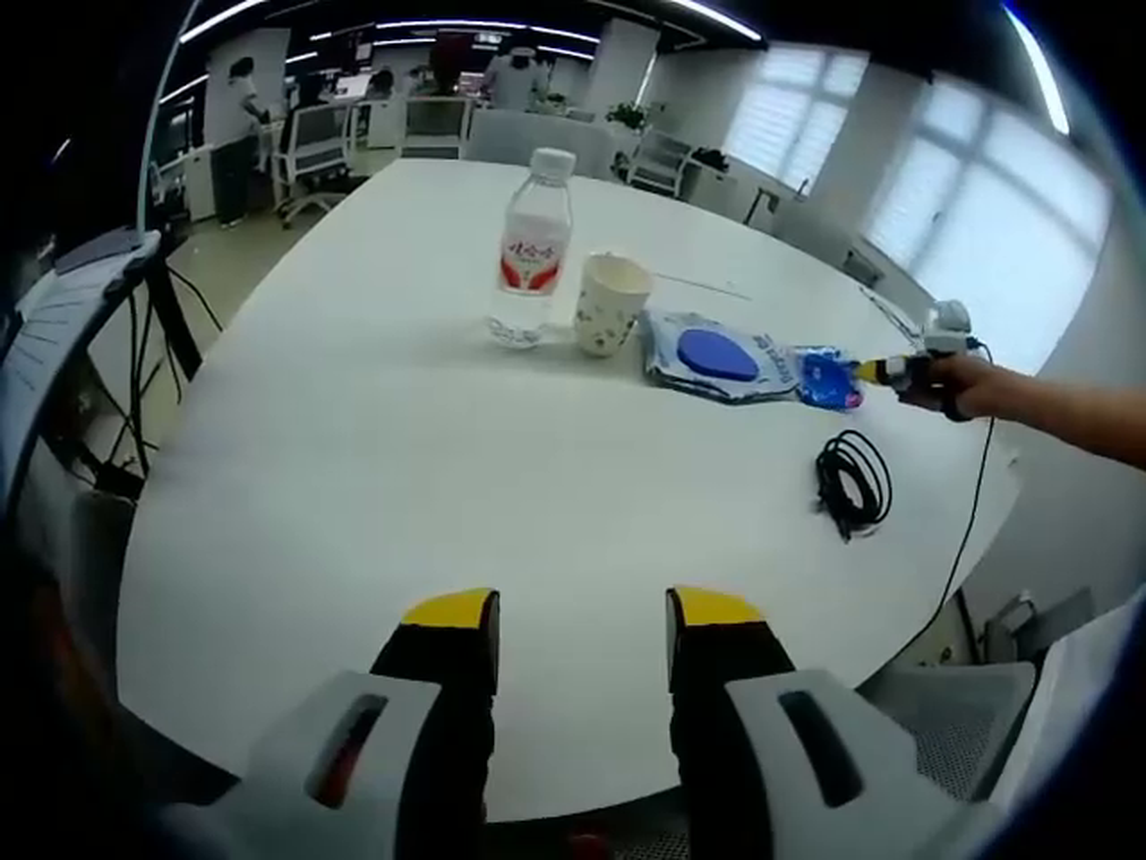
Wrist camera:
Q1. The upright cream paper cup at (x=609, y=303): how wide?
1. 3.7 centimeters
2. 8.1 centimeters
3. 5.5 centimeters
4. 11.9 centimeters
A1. 3.

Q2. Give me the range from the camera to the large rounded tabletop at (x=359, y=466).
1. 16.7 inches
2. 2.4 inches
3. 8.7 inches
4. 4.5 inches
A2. 3.

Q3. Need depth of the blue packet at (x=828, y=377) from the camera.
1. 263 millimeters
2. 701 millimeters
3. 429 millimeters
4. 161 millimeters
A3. 3.

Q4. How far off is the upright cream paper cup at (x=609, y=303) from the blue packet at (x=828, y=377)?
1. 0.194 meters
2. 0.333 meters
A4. 2.

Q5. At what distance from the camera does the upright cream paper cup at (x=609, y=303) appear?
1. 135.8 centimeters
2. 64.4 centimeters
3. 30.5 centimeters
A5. 3.

